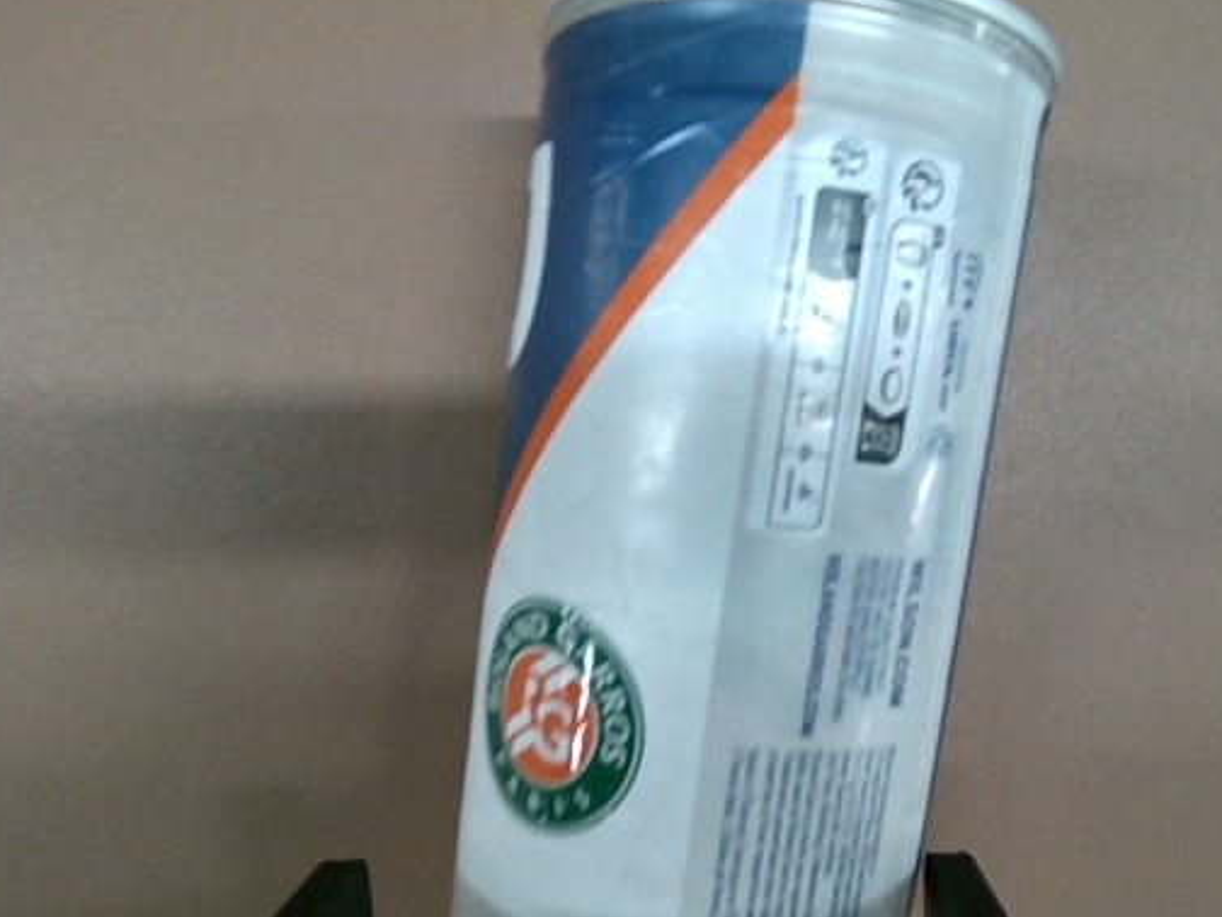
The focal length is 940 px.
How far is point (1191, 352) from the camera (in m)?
0.182
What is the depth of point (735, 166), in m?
0.105
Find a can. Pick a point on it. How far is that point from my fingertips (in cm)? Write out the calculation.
Where the fingertips would meet: pixel (649, 874), depth: about 16.4 cm
Can: pixel (731, 554), depth: about 11.1 cm
Forward = object depth - fingertip depth = 11.1 - 16.4 = -5.3 cm
Right of the fingertips: about 1.3 cm
Down from the fingertips: about -5.7 cm
Straight-line distance = sqrt(forward^2 + right^2 + down^2) = sqrt((-5.3)^2 + 1.3^2 + (-5.7)^2) = 7.9 cm
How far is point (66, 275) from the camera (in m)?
0.171
